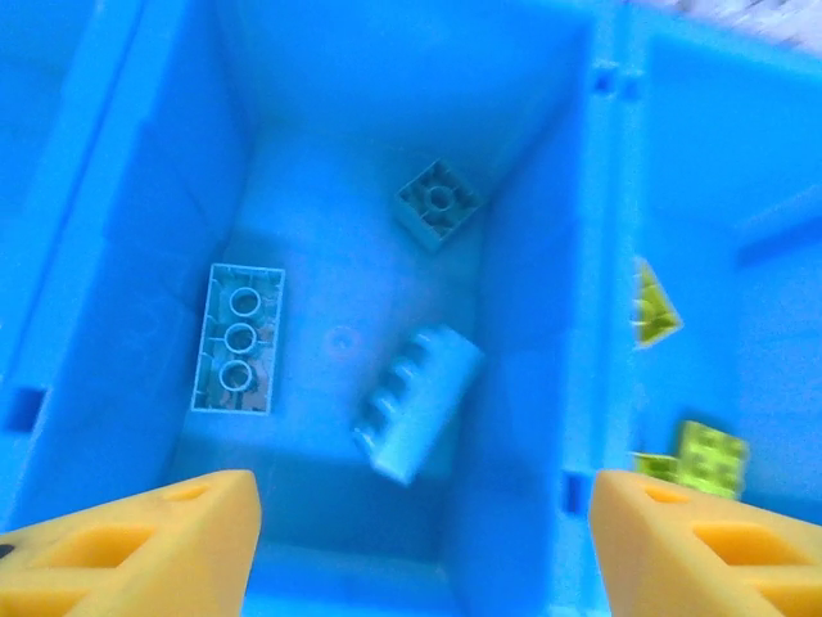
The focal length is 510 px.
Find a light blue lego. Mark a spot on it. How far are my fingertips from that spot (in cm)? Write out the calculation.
Where the fingertips would meet: at (424, 499), depth ≈ 9.3 cm
Light blue lego: at (418, 401), depth ≈ 21.2 cm
Forward = object depth − fingertip depth = 21.2 − 9.3 = 11.9 cm
Right of the fingertips ≈ -0.1 cm
Down from the fingertips ≈ 0.4 cm
Straight-line distance = √(forward² + right² + down²) = √(11.9² + (-0.1)² + 0.4²) = 11.9 cm
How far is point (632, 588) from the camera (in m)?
0.076
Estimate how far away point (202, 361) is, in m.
0.207
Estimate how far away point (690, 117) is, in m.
0.213
